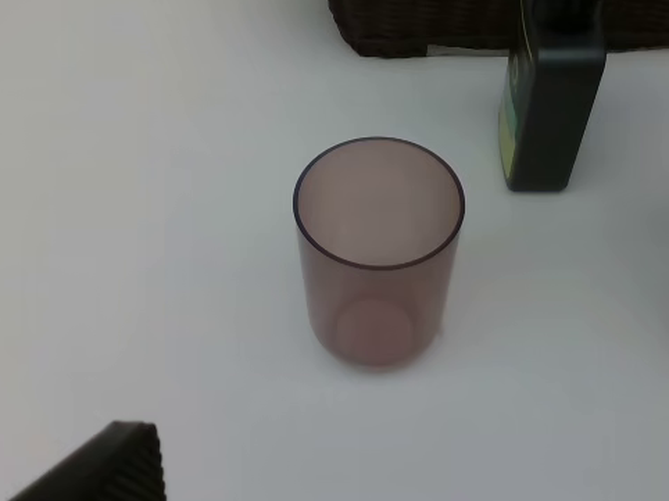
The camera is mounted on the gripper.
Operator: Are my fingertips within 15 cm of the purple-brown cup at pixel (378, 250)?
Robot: Nope.
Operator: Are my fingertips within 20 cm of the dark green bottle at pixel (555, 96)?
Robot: Nope.
